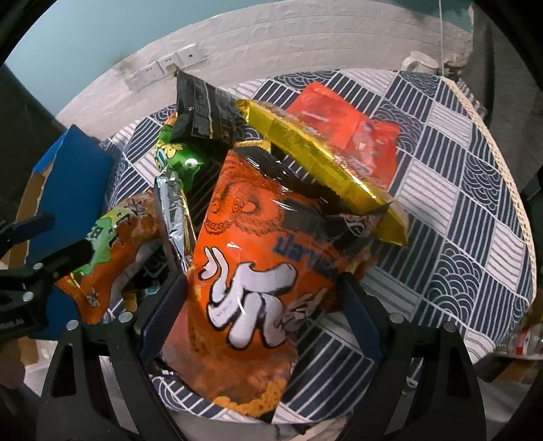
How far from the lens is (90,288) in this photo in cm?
11.2

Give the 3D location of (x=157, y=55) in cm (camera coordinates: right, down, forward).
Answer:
(-38.7, -60.2, 51.6)

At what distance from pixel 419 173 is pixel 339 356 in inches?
8.35

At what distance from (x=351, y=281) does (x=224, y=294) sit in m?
0.06

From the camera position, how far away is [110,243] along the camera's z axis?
0.14m

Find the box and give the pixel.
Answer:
(74, 176)

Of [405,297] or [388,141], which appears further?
[388,141]

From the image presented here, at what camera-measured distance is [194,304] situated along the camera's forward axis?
98mm

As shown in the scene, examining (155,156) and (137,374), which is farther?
(155,156)

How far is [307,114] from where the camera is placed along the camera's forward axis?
219mm

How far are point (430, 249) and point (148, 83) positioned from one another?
3.210ft

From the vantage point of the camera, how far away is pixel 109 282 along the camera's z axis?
132 millimetres

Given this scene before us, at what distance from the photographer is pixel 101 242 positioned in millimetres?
135

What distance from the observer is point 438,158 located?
188mm

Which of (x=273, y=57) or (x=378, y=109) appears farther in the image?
(x=273, y=57)

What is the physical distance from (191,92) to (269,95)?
114mm

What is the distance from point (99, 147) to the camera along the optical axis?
0.26 m

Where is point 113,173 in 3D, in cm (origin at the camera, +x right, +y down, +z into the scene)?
(-24.9, -7.6, 27.8)
